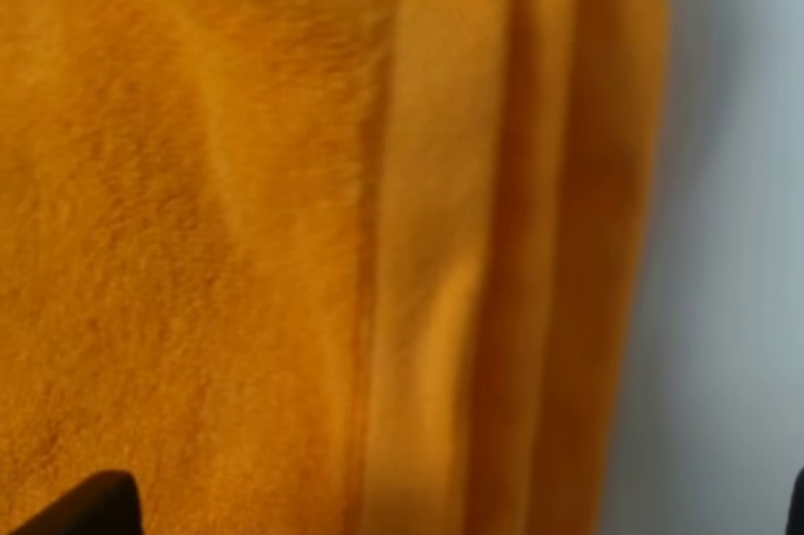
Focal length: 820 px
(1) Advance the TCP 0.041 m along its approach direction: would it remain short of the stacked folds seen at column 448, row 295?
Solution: no
